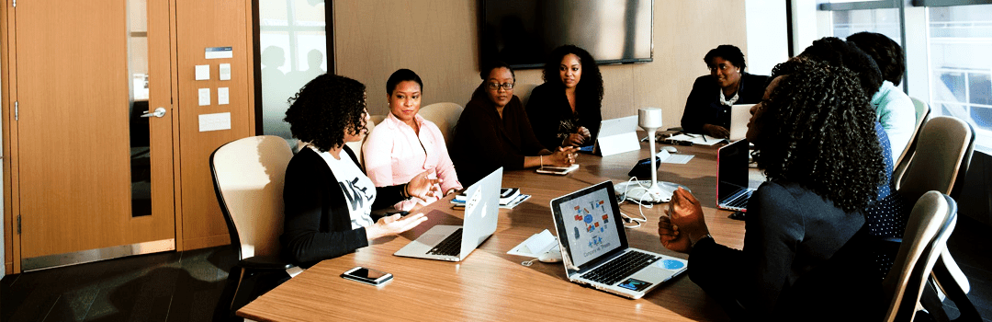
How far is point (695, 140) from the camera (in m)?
4.082
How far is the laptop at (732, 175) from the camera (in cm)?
252.3
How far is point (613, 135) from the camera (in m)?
3.721
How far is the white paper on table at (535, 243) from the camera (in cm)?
198.4
